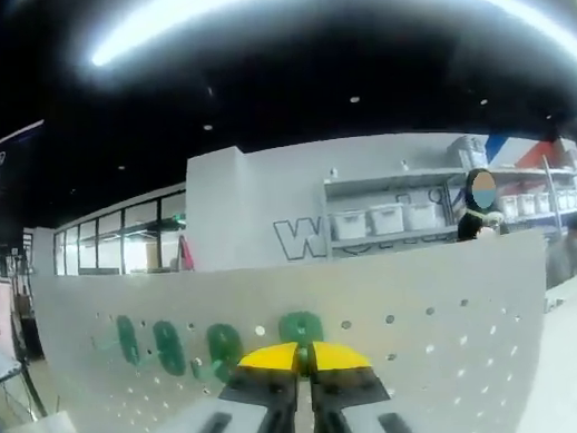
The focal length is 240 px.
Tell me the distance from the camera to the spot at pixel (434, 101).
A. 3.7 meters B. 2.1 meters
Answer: B. 2.1 meters
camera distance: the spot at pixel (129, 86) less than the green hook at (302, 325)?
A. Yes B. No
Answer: B. No
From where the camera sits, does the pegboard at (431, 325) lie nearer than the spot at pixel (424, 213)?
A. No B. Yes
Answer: B. Yes
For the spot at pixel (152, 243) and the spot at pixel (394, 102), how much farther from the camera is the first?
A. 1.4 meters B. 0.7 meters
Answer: A. 1.4 meters
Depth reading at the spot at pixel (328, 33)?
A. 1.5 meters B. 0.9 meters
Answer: A. 1.5 meters
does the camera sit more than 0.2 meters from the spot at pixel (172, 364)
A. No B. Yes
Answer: A. No
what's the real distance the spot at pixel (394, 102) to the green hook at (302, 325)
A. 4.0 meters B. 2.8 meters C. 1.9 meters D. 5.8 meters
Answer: B. 2.8 meters
